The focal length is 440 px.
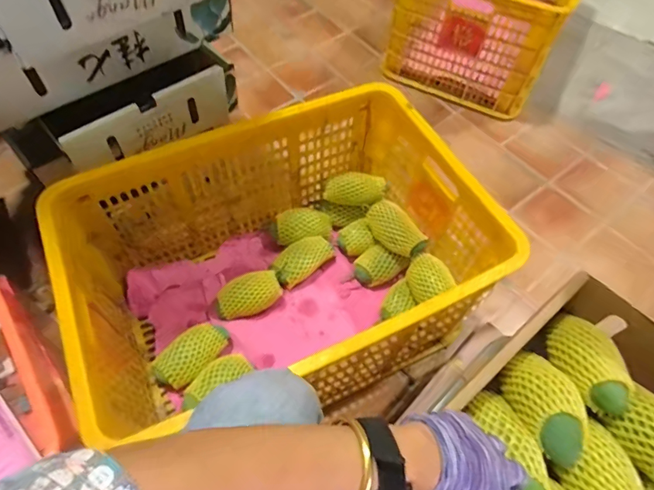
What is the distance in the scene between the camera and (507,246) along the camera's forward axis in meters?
0.62

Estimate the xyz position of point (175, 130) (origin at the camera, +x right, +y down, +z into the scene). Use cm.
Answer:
(-26.4, -19.9, 76.1)

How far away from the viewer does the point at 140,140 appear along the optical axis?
2.376 feet

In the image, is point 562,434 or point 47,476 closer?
point 47,476

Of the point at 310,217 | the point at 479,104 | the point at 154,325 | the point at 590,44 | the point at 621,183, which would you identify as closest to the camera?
the point at 154,325

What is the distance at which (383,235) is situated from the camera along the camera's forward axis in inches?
33.75

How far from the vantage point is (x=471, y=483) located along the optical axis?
0.32 meters

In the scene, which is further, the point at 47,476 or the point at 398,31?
the point at 398,31

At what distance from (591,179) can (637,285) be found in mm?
311

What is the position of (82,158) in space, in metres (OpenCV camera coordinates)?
(-0.381, -0.135, 0.680)

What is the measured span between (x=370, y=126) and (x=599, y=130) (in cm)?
76.2

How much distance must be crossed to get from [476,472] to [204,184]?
625 millimetres

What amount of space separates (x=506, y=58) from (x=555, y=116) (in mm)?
265

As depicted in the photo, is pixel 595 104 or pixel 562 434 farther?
pixel 595 104

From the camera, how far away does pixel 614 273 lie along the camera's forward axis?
37.56 inches

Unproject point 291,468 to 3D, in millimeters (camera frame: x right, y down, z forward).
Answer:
(-20, 126, 248)

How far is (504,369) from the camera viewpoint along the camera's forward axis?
1.604 ft

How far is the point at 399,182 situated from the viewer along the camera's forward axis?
899mm

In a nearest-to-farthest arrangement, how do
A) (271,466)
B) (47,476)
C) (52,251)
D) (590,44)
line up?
1. (47,476)
2. (271,466)
3. (52,251)
4. (590,44)

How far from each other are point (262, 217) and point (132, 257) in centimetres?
26.8

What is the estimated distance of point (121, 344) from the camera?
701mm

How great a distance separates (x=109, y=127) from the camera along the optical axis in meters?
0.67

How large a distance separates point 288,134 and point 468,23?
0.59 metres
